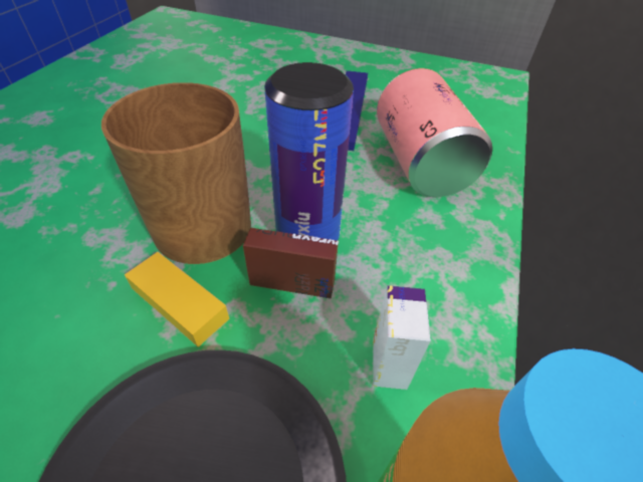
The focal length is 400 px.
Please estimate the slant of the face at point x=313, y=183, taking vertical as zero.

0°

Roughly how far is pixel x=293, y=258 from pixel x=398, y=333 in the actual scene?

0.091 metres

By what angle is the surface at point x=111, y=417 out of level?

25°

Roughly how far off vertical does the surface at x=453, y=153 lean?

0°

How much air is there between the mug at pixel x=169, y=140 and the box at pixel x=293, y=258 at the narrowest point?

0.024 metres

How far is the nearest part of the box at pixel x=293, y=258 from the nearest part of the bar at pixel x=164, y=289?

0.029 metres

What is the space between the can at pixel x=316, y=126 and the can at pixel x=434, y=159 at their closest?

0.069 metres

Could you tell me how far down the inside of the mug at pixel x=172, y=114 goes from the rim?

0.103 metres

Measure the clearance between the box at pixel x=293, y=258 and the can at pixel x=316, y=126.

0.017 metres

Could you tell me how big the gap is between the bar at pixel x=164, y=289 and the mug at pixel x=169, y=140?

0.007 metres

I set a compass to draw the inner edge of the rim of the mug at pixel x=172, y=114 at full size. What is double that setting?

0.080 metres

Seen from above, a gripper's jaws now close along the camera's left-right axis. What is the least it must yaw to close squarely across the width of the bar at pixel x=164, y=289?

53°

